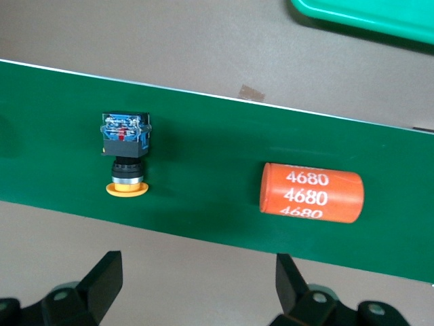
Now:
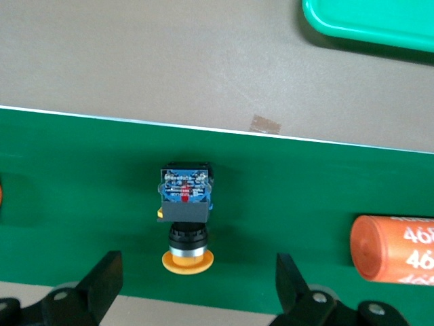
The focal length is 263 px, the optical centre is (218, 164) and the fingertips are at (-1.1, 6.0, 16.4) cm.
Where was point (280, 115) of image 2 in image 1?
[265, 86]
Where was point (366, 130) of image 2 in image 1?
[340, 103]
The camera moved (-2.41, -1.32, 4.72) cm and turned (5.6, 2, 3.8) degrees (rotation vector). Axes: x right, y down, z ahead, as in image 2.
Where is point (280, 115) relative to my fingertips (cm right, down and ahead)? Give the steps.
Same point in image 1: (265, 86)
Lens distortion: small
With the camera's turn undone = (265, 86) rotated by (-5.6, -2, -3.8) degrees = (250, 111)
Disparity in x = 250 − 280 = -30 px
Pixels from centre = 250 − 218 = 32 px
Depth = (focal length × move right − pixels from centre × move ahead) ÷ disparity = (263 × (-2.41) − 32 × 4.72) ÷ (-30) = (-633.83 − 151.04) ÷ (-30) = -784.87 ÷ (-30) = 26.2 cm
Right of the camera = (x − centre x) × depth ÷ focal length = (280 − 218) × 26.2 ÷ 263 = 6.2 cm
Down from the camera = (y − centre y) × depth ÷ focal length = (115 − 164) × 26.2 ÷ 263 = -4.9 cm
From the fingertips = (right, down, depth) − fingertips = (6.2, -4.9, 26.2) − (-1.1, 6.0, 16.4) = (7.3, -10.9, 9.8) cm
Between the fingers? no
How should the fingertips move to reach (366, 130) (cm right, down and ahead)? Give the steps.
Same point in image 1: (340, 103)
Lens distortion: small
With the camera's turn undone = (340, 103) rotated by (-5.6, -2, -3.8) degrees = (324, 123)
Disparity in x = 324 − 366 = -42 px
Pixels from centre = 324 − 218 = 106 px
Depth = (focal length × move right − pixels from centre × move ahead) ÷ disparity = (263 × (-2.41) − 106 × 4.72) ÷ (-42) = (-633.83 − 500.32) ÷ (-42) = -1134.15 ÷ (-42) = 27.0 cm
Right of the camera = (x − centre x) × depth ÷ focal length = (366 − 218) × 27.0 ÷ 263 = 15.2 cm
Down from the camera = (y − centre y) × depth ÷ focal length = (130 − 164) × 27.0 ÷ 263 = -3.5 cm
From the fingertips = (right, down, depth) − fingertips = (15.2, -3.5, 27.0) − (-1.1, 6.0, 16.4) = (16.3, -9.5, 10.6) cm
Between the fingers? no
